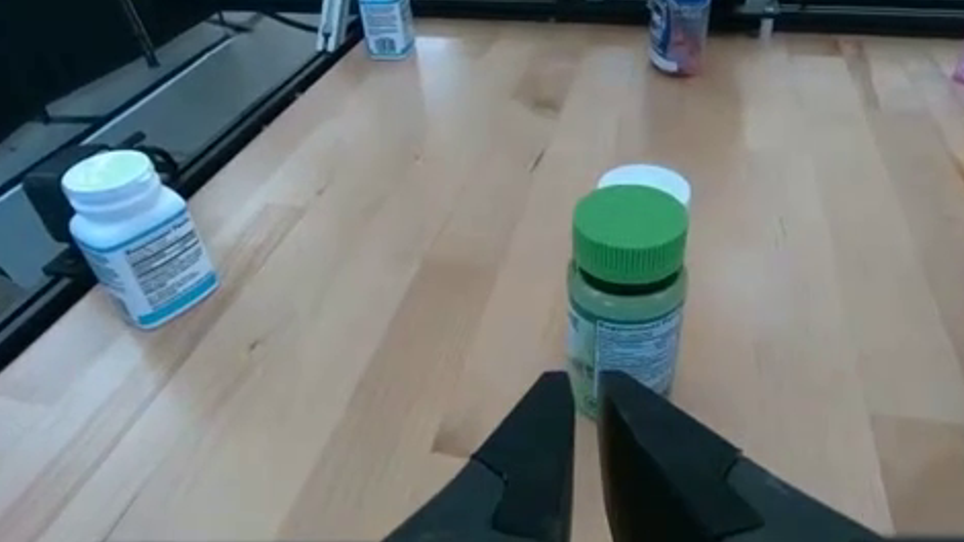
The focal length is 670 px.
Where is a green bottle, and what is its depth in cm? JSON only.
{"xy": [628, 302], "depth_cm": 24.9}
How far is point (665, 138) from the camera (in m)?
0.50
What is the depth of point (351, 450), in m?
0.29
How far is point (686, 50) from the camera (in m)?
0.57
